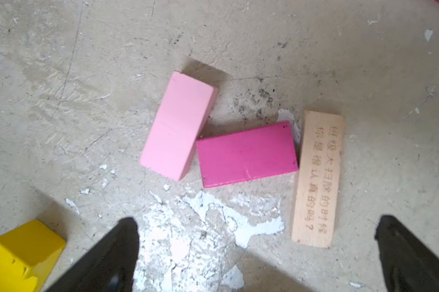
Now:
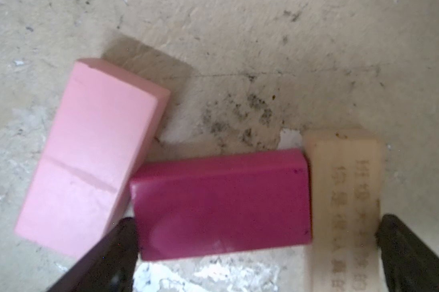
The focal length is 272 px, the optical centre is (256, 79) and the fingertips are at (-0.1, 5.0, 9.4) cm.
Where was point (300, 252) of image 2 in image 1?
[293, 184]
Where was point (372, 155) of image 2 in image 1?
[338, 123]
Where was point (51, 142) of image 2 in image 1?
[158, 114]
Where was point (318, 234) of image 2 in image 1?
[302, 166]
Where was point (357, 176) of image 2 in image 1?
[329, 135]
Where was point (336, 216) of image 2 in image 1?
[315, 156]
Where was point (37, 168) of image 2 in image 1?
[150, 126]
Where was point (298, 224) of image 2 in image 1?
[289, 160]
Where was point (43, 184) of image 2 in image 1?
[155, 135]
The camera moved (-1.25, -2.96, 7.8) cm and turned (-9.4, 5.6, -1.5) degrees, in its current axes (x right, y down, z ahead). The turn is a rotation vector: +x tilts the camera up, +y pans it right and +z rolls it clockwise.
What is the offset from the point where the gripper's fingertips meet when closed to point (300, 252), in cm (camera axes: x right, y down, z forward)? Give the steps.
In image 1: (293, 184)
Lens distortion: small
With the camera's turn undone = (293, 184) rotated by (9.4, -5.6, 1.5) degrees = (263, 135)
Disparity in y = 135 - 252 = -117 px
Pixels from centre = 135 - 79 = 56 px
Depth = (focal length * move down - pixels from centre * move ahead) / disparity = (272 * (-2.96) - 56 * 7.8) / (-117) = (-805.12 - 436.8) / (-117) = -1241.92 / (-117) = 10.6 cm
Right of the camera: about 1.7 cm
Down from the camera: about 6.3 cm
Offset = (right, down, depth) - fingertips = (1.7, 6.3, 10.6) - (-0.1, 5.0, 9.4) = (1.8, 1.3, 1.2) cm
Would the fingertips close on that exact spot? maybe
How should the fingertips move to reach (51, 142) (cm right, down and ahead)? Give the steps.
In image 1: (158, 114)
Lens distortion: small
With the camera's turn undone = (158, 114) rotated by (9.4, -5.6, 1.5) degrees = (127, 67)
Disparity in x = 127 - 51 = 76 px
Pixels from centre = 127 - 256 = -129 px
Depth = (focal length * move right - pixels from centre * move ahead) / disparity = (272 * (-1.25) - (-129) * 7.8) / 76 = (-340 - (-1006.2)) / 76 = 666.2 / 76 = 8.8 cm
Right of the camera: about -6.7 cm
Down from the camera: about 1.9 cm
Offset = (right, down, depth) - fingertips = (-6.7, 1.9, 8.8) - (-0.1, 5.0, 9.4) = (-6.6, -3.1, -0.6) cm
Would the fingertips close on that exact spot? no
